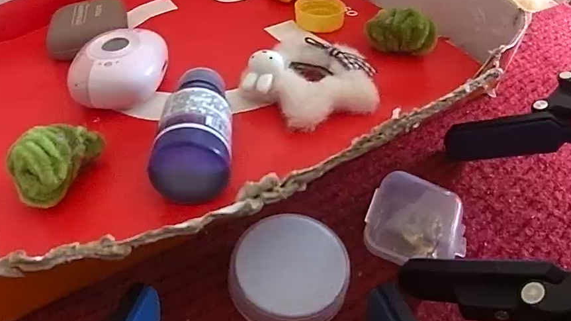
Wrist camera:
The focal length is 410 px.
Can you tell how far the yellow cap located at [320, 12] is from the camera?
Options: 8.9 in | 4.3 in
8.9 in
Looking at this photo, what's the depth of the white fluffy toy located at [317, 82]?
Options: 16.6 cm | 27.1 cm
16.6 cm
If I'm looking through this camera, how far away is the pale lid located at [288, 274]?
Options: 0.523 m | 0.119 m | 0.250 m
0.119 m
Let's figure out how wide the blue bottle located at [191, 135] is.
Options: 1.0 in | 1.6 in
1.0 in
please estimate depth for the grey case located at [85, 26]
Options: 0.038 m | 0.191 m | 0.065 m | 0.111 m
0.191 m
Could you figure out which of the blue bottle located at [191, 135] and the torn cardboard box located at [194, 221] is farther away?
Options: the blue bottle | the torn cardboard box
the blue bottle
